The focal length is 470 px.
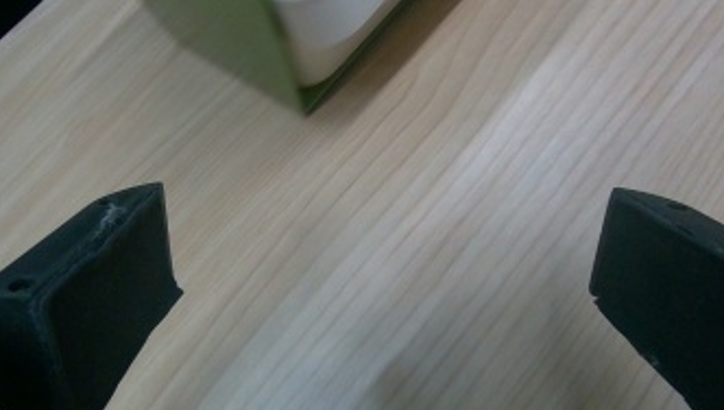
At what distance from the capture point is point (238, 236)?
169mm

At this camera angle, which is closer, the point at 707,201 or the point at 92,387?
the point at 92,387

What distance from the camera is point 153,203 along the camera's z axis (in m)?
0.083

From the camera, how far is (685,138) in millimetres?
130

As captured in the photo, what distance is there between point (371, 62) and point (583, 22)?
7.6 centimetres

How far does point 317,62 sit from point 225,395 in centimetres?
10.6

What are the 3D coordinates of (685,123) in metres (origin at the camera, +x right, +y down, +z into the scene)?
(0.088, -0.022, 0.132)

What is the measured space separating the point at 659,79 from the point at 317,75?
104mm

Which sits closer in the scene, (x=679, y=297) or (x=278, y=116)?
(x=679, y=297)

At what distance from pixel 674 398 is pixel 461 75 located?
4.42 inches

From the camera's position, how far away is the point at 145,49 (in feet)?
0.848

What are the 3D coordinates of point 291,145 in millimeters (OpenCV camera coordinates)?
(-28, -23, 182)

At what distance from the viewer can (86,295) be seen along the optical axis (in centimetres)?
6.5

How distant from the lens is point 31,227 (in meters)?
0.217

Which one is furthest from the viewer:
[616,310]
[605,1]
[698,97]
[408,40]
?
[408,40]

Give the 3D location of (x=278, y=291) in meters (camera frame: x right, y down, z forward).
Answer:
(-0.027, 0.028, 0.153)

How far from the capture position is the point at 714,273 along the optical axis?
69 millimetres

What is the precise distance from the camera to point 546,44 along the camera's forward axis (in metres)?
0.162

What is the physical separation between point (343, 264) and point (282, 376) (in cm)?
3.7

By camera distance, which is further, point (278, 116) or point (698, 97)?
point (278, 116)

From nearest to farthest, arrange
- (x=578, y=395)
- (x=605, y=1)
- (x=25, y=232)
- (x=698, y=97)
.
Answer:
(x=578, y=395) → (x=698, y=97) → (x=605, y=1) → (x=25, y=232)

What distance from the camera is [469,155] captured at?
151 millimetres
